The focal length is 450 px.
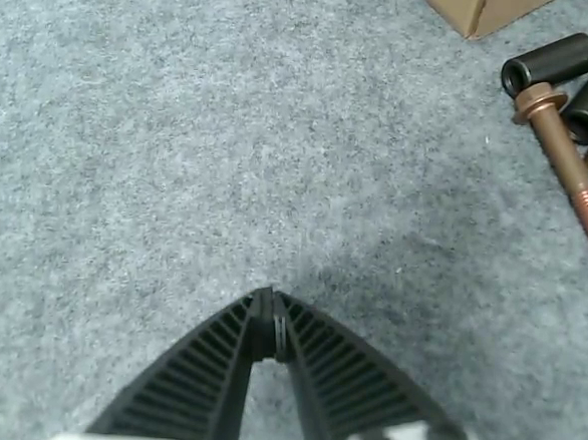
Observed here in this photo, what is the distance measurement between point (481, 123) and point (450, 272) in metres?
0.070

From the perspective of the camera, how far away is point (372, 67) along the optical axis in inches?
8.47

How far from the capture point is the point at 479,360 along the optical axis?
6.26 inches

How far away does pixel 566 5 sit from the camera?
8.68 inches

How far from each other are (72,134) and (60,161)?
15 millimetres

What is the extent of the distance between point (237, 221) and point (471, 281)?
0.095m

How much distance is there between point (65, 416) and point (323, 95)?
0.547 feet

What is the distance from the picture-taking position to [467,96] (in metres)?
0.204

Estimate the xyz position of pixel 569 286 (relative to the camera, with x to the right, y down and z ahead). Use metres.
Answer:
(0.102, 0.025, 0.167)

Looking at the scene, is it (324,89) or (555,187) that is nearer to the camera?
(555,187)

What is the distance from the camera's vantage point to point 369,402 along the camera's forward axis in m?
0.083

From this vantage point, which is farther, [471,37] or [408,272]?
[471,37]

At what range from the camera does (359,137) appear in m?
0.200

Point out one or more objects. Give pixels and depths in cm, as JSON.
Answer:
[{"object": "bolt", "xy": [569, 173], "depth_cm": 17.5}]

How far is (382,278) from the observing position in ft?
0.570

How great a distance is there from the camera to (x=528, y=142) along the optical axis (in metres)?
0.192

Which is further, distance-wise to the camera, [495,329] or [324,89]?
[324,89]

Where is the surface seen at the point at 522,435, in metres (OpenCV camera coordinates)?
(0.076, 0.071, 0.149)
